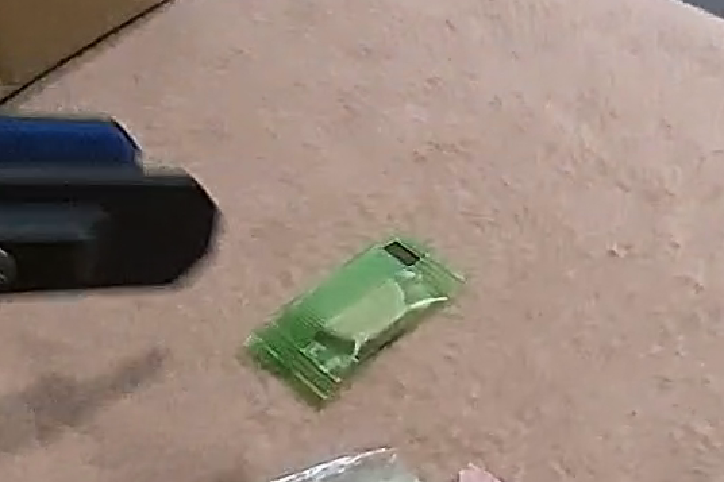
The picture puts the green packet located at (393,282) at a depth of 19 centimetres.
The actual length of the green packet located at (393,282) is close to 5 centimetres.
